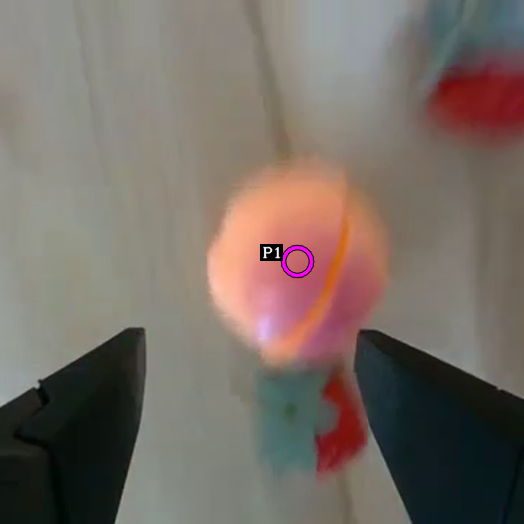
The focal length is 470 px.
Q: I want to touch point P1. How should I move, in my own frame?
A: 1.3 centimeters to the right, 1.5 centimeters up, 1.9 centimeters forward
